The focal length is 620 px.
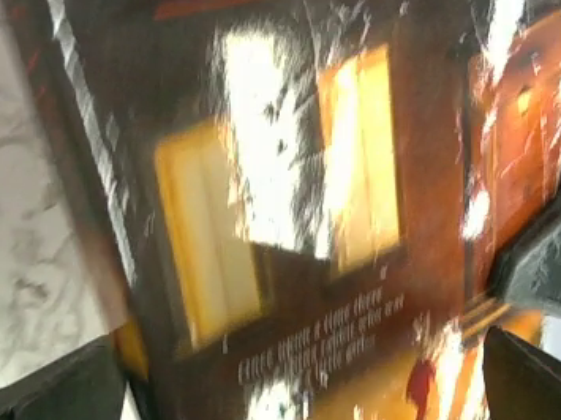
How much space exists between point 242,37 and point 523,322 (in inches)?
5.00

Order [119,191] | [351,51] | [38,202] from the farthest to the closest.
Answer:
[38,202]
[351,51]
[119,191]

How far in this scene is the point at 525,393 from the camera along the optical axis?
11.4cm

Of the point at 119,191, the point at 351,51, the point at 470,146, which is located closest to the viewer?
the point at 119,191

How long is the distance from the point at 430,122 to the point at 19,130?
0.415 ft

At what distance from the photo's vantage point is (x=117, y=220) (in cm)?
9.2

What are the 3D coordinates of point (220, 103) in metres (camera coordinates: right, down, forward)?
(-0.009, -0.016, 0.098)

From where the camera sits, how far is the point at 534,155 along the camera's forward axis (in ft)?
0.519

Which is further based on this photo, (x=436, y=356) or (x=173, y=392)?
(x=436, y=356)

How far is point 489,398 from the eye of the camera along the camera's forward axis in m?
0.137

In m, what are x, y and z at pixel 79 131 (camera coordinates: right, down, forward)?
(-0.027, -0.010, 0.086)

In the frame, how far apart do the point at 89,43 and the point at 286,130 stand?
36mm

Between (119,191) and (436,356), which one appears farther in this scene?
(436,356)

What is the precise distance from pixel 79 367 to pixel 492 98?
0.105 metres

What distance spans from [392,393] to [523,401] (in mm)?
37

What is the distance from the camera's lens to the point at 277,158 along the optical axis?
10.7 cm

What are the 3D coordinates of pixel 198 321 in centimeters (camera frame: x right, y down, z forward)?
(-1.4, 1.9, 10.5)

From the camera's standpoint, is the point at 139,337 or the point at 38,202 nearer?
the point at 139,337

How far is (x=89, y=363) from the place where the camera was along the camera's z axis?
0.409 ft

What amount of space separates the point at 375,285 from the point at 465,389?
0.058 metres

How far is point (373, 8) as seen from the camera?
0.112 meters

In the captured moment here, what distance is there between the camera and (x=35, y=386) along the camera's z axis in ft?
0.350

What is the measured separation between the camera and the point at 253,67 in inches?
3.94
